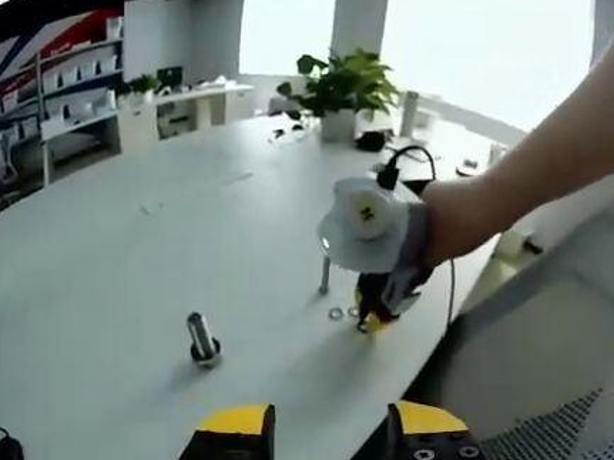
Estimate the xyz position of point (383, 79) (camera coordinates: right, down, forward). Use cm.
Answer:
(26.8, -56.5, 98.9)

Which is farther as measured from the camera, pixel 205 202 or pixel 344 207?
pixel 205 202

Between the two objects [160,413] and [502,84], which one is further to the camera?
[502,84]

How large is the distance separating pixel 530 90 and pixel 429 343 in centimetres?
265.6

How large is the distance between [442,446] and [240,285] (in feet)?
1.207

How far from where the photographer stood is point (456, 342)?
1.088ft

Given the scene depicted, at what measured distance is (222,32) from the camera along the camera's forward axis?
3.997 m

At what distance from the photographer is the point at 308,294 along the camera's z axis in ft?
1.310

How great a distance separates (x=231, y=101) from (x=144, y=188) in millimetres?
2976

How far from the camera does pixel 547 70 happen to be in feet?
5.393

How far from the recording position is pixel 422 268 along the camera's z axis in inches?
10.22

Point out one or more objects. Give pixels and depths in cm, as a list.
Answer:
- stud [203, 338]: 27.6 cm
- potted plant [346, 86]: 94.2 cm
- table [137, 237]: 50.7 cm

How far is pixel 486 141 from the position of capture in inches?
62.71

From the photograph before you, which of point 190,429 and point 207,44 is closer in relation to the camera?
point 190,429

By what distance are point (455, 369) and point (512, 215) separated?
0.196 m

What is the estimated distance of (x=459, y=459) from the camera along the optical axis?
0.057 m

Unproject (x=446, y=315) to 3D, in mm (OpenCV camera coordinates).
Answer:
(191, 113, 370)

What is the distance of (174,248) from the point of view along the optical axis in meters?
0.478
